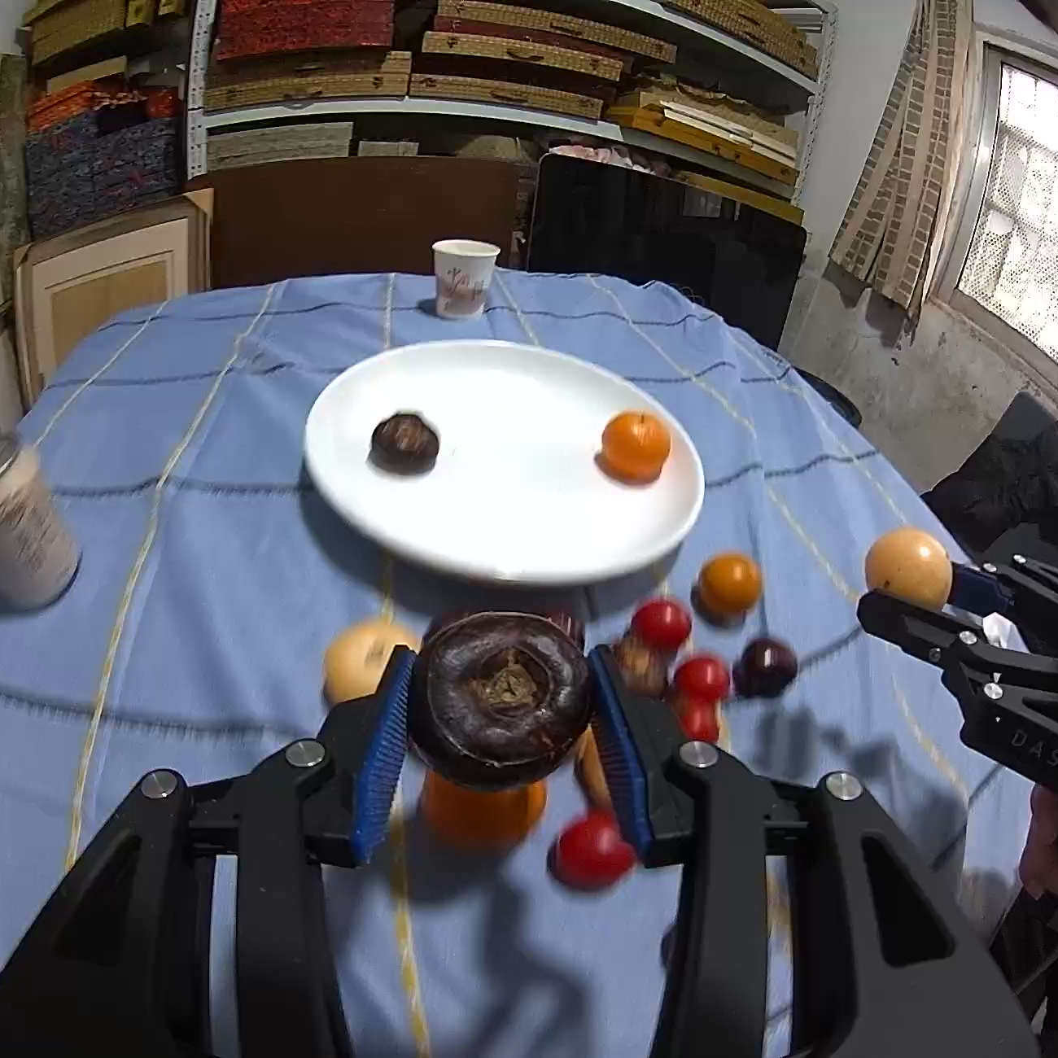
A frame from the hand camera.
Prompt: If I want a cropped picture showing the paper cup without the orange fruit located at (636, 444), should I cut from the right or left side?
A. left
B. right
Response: B

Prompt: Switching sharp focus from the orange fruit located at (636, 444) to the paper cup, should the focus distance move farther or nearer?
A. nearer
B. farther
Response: B

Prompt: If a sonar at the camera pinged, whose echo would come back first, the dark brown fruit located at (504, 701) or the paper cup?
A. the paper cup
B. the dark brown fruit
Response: B

